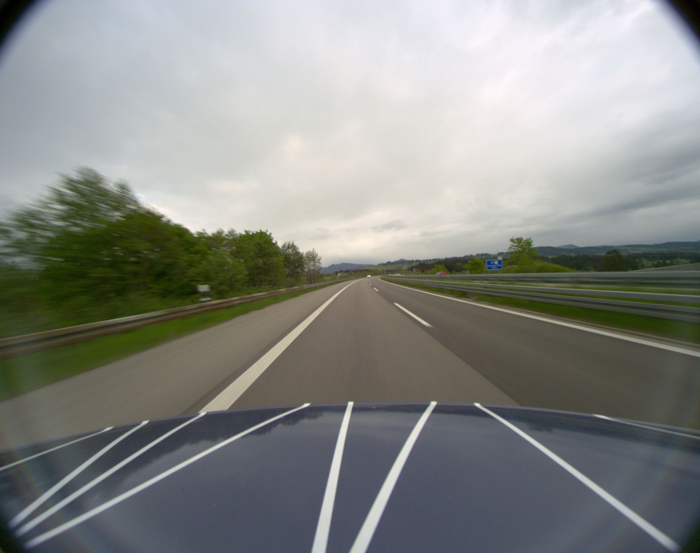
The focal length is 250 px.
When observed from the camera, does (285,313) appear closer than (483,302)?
Yes

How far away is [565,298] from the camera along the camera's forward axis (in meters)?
8.57

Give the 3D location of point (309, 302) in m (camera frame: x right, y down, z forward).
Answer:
(-2.70, 1.52, 16.06)

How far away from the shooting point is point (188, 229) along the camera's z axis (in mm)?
20102

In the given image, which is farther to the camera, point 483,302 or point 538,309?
point 483,302

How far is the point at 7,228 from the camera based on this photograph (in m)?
11.7

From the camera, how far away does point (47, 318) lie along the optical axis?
1091 cm

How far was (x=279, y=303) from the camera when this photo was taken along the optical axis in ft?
50.3

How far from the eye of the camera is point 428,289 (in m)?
22.4

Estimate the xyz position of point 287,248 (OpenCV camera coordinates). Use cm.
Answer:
(-1375, -660, 5287)

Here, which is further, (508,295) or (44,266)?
(44,266)

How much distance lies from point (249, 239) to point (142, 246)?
824 inches

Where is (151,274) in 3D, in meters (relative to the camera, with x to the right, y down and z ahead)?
(-15.35, -0.34, 18.83)

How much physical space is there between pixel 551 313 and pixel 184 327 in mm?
12056

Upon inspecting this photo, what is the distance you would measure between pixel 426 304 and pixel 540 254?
184 ft

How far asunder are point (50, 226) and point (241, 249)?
46.9 ft

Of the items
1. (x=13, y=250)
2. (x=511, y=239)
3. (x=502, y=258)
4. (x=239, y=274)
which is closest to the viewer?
(x=13, y=250)

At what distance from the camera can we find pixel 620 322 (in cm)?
639

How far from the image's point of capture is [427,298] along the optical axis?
17.2 metres

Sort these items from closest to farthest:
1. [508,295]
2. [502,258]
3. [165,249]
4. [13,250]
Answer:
[508,295]
[13,250]
[165,249]
[502,258]

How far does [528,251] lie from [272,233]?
54051 mm

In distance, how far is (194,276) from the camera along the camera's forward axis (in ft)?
57.9

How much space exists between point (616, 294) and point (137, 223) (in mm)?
21264
